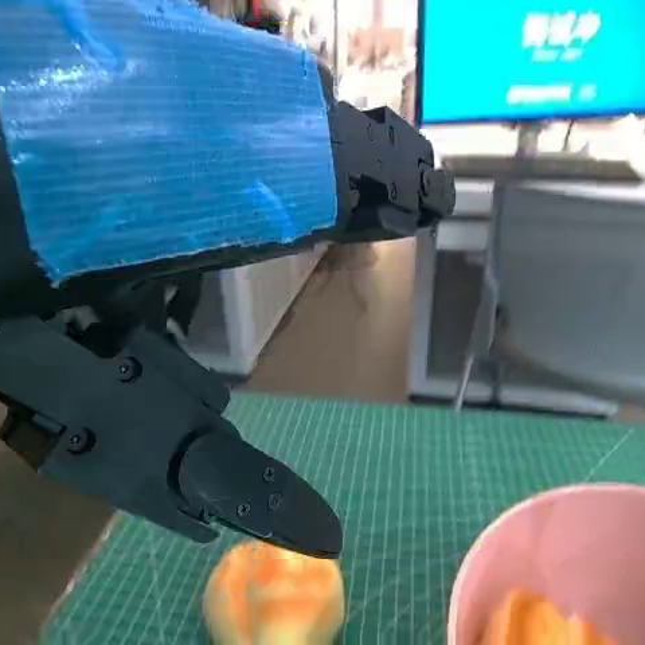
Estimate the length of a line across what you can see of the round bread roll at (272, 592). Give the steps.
Physical size ≈ 7.7 cm
Edges: (204, 592), (343, 592)
Size in the image = 343 - 204 = 139 px
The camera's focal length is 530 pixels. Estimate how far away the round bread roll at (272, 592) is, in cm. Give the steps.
Distance from the camera = focal length · physical size / size in the image = 530 · 7.7 / 139 = 29.4 cm
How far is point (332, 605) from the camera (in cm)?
28.5
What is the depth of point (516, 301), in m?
1.06
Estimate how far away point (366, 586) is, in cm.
33.3
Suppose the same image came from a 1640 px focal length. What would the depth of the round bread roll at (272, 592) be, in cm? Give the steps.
Distance from the camera = focal length · physical size / size in the image = 1640 · 7.7 / 139 = 90.8 cm
